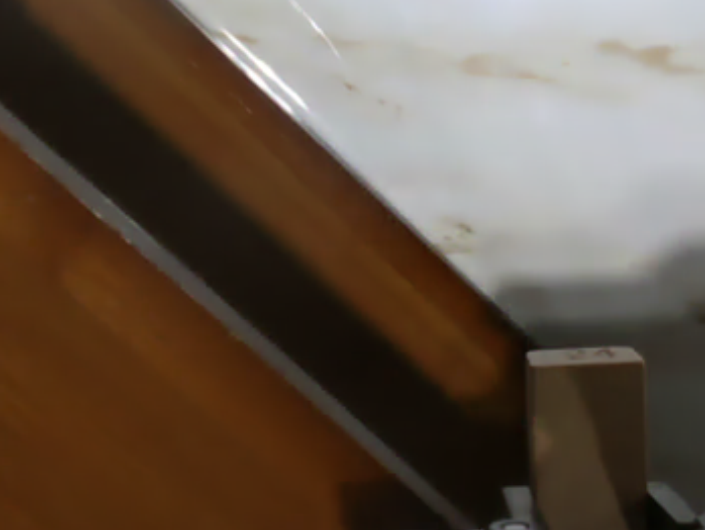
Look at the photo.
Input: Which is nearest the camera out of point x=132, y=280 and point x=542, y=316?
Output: point x=132, y=280
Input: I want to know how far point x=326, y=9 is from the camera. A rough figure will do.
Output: roughly 48cm
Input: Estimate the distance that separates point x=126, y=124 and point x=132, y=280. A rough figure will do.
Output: roughly 27cm
